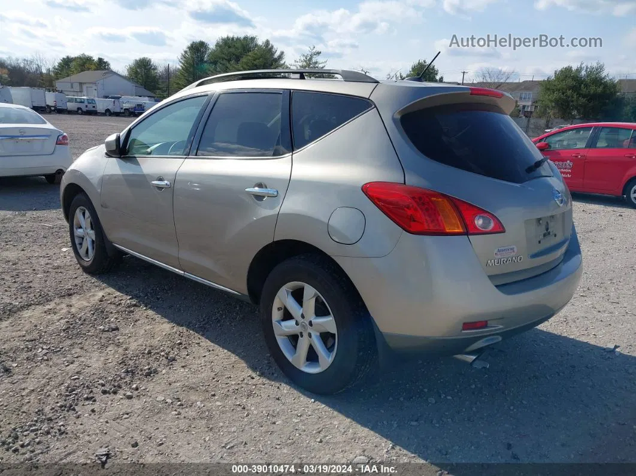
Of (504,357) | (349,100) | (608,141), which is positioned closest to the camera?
(349,100)

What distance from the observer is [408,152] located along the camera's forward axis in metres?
2.79

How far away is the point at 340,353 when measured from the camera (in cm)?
294

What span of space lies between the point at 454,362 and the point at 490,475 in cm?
114

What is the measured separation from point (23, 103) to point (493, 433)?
201 ft

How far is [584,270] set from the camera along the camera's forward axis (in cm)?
577

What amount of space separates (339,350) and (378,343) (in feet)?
0.75

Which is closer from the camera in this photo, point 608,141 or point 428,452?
point 428,452

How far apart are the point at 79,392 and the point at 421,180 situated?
2332mm

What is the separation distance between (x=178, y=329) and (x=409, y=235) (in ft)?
7.25

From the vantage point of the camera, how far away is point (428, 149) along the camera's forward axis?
9.25ft

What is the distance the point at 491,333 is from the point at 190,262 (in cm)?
216

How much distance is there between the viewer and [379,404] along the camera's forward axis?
3148 millimetres

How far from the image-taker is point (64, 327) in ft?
13.1

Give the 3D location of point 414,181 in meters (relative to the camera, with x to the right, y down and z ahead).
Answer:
(0.49, -0.28, 2.70)

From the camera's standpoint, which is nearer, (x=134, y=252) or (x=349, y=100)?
(x=349, y=100)

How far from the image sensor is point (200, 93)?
409 cm

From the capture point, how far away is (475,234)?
8.73ft

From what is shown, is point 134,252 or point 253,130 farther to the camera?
point 134,252

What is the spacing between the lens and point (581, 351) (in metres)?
3.88

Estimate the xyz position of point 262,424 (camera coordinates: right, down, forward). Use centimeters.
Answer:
(-30, 102, 293)

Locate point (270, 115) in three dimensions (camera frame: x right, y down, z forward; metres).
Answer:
(-0.31, -0.81, 3.53)

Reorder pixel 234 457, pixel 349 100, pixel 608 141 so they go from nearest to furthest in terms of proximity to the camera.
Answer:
pixel 234 457, pixel 349 100, pixel 608 141
